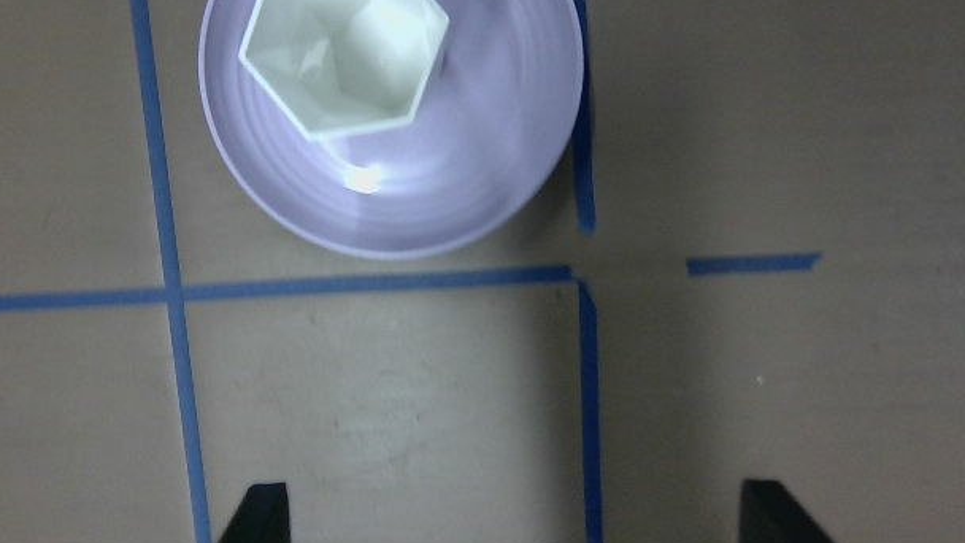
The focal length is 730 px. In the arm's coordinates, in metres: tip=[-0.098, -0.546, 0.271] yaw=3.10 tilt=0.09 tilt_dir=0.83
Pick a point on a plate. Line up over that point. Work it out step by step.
Plate: pixel (481, 167)
Spot straight below the gripper: (508, 243)
Offset right in the picture: about -0.016 m
Offset up in the picture: about 0.046 m
Picture right, in the arm's axes = (cos(yaw), sin(yaw)) = (cos(3.10), sin(3.10)) = (-0.999, 0.042)
Picture up, in the arm's axes = (-sin(yaw), cos(yaw)) = (-0.042, -0.999)
Move = offset right * picture right + offset up * picture up = -0.016 * (-0.999, 0.042) + 0.046 * (-0.042, -0.999) = (0.014, -0.047) m
New position = tip + move = (-0.098, -0.546) + (0.014, -0.047) = (-0.084, -0.593) m
Distance to move = sqrt(0.014^2 + (-0.047)^2) = 0.049 m
Lined up to begin with (within 0.02 m)? 0.049 >= 0.02, so no
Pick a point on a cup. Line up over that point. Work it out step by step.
Cup: pixel (346, 38)
Spot straight below the gripper: (508, 243)
Offset right in the picture: about -0.091 m
Offset up in the picture: about 0.117 m
Picture right, in the arm's axes = (cos(yaw), sin(yaw)) = (cos(3.10), sin(3.10)) = (-0.999, 0.042)
Picture up, in the arm's axes = (-sin(yaw), cos(yaw)) = (-0.042, -0.999)
Move = offset right * picture right + offset up * picture up = -0.091 * (-0.999, 0.042) + 0.117 * (-0.042, -0.999) = (0.086, -0.121) m
New position = tip + move = (-0.098, -0.546) + (0.086, -0.121) = (-0.012, -0.667) m
Distance to move = sqrt(0.086^2 + (-0.121)^2) = 0.148 m
Lined up to begin with (within 0.02 m)? 0.148 >= 0.02, so no
